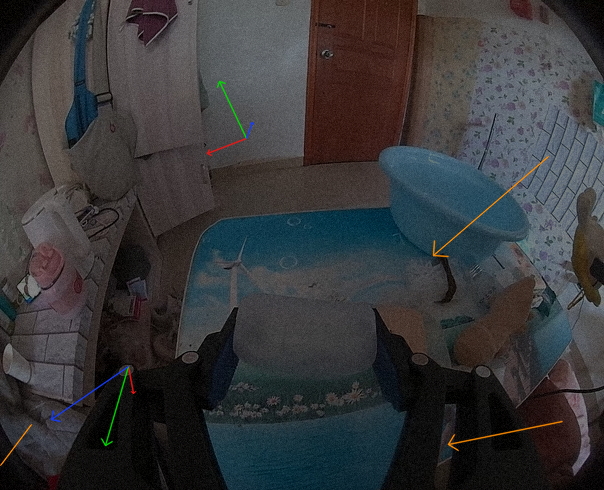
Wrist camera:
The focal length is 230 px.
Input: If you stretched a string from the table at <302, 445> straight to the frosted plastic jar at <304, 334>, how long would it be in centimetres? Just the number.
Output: 12.4
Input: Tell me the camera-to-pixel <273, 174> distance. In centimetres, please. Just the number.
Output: 159.5
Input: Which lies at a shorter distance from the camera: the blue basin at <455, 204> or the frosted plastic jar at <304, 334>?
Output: frosted plastic jar
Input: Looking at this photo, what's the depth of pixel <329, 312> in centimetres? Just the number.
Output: 9.6
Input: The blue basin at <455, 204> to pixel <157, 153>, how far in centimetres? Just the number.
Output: 95.3
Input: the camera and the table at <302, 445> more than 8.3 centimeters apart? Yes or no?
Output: Yes.
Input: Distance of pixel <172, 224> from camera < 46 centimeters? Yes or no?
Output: No.
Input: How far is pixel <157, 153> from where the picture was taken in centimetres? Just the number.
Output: 70.3
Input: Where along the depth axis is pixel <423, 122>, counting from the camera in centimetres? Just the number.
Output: 149.3
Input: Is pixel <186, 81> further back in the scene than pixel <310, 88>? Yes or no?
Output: No.
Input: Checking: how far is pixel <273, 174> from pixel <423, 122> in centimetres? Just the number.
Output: 130.2
